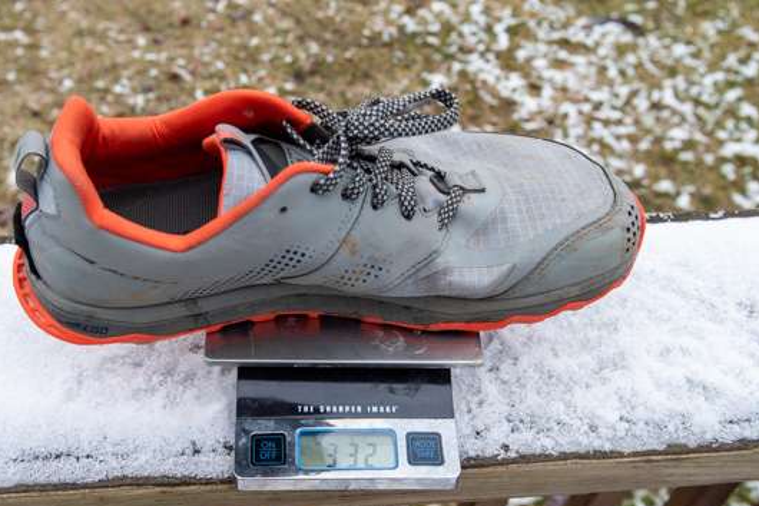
(1) At what distance from the camera does the shoe outsole appear?
1) 43mm 2) 460mm 3) 209mm 4) 95mm
Solution: 2) 460mm
(2) At what distance from the camera does the hiking shoe at <307, 218> appear?
1) 427mm 2) 751mm 3) 1320mm 4) 243mm
Solution: 1) 427mm
(3) At what distance from the camera does the surface at <500, 452> appear?
1) 457mm 2) 209mm
Solution: 1) 457mm
(4) At what distance from the camera does the surface at <403, 459> appear?
1) 3534mm 2) 444mm 3) 1770mm 4) 886mm
Solution: 2) 444mm
